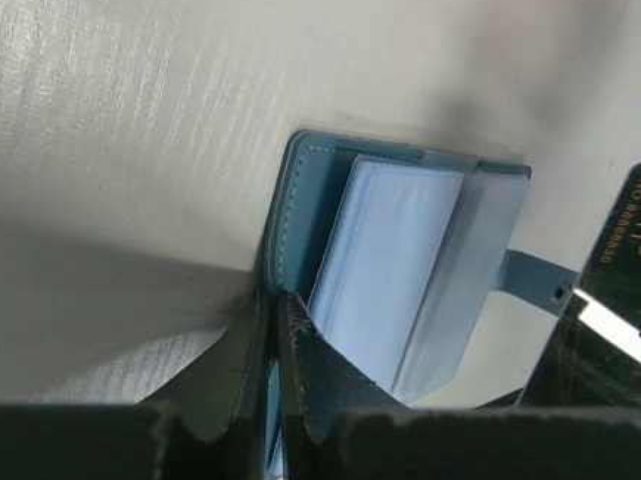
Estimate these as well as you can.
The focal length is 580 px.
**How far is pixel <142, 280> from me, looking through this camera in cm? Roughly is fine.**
about 12 centimetres

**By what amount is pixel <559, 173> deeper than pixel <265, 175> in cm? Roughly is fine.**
about 17 centimetres

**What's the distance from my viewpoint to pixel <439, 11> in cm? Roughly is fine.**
about 17 centimetres

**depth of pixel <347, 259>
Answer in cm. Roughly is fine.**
about 16 centimetres

